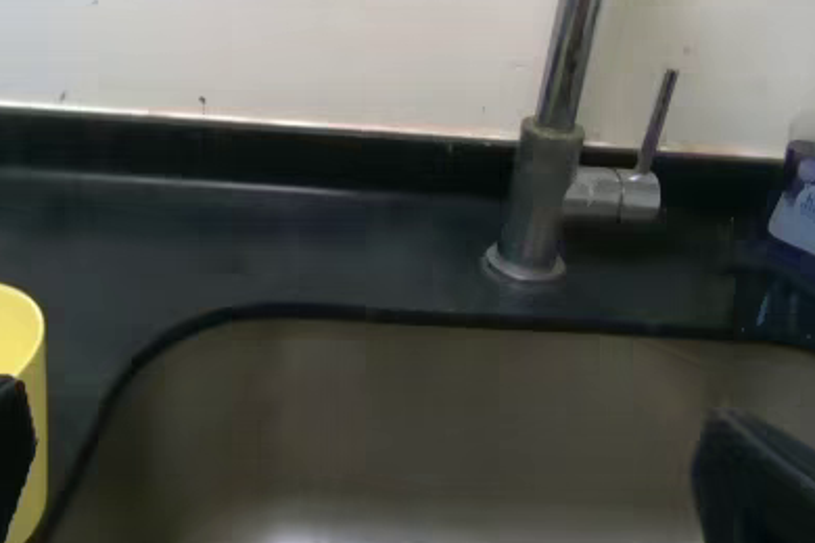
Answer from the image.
Prompt: Along the approach direction, how far must the gripper still advance to reach the faucet? Reply in plain English.
Response: Projected onto the approach axis, the distance from the fingertips to the faucet comes to 28.2 cm.

Prompt: Does aligning the hand with the faucet involve moving right?
Response: yep

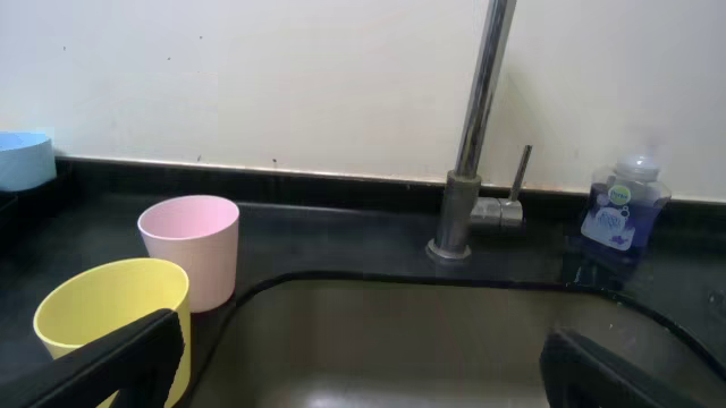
Prompt: Along the approach direction, how far must the gripper still advance to reach the faucet? Reply in plain English.
Response: Projected onto the approach axis, the distance from the fingertips to the faucet comes to 28.9 cm.

Prompt: Does aligning the hand with the yellow cup involve moving right?
Response: nope

